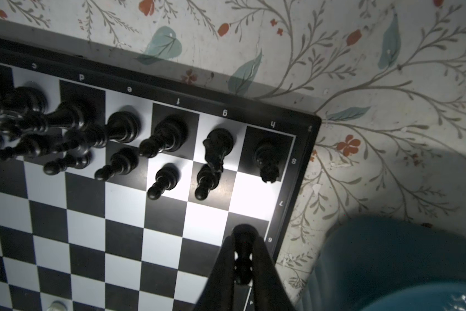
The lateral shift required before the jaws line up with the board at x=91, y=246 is 12.9 centimeters to the left.
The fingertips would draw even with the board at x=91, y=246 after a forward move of 4.3 centimeters.
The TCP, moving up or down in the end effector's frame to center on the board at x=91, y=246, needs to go 5.9 centimeters down.
